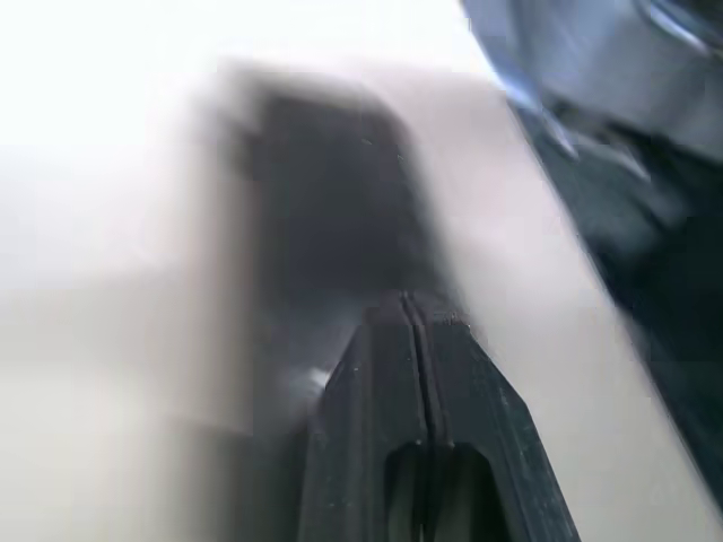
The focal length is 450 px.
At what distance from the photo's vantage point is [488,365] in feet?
0.23

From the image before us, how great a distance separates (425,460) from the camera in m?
0.06

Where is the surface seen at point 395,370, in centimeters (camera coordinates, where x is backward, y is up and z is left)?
(-6.5, -1.4, -0.5)

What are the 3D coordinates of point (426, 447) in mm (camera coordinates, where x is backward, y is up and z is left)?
(-57, -22, -8)

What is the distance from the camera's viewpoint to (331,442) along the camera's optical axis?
5.9 centimetres

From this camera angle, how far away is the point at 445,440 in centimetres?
5.7

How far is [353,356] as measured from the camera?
0.07 m

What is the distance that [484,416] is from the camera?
6.0 centimetres

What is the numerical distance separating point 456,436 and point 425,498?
0.40 inches

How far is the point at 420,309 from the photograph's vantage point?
7.6 centimetres

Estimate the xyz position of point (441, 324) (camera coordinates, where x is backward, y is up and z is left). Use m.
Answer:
(-0.073, -0.008, -0.013)

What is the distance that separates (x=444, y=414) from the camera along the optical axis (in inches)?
2.35

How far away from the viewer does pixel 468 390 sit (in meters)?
0.06

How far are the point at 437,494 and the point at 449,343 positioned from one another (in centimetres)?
2.2
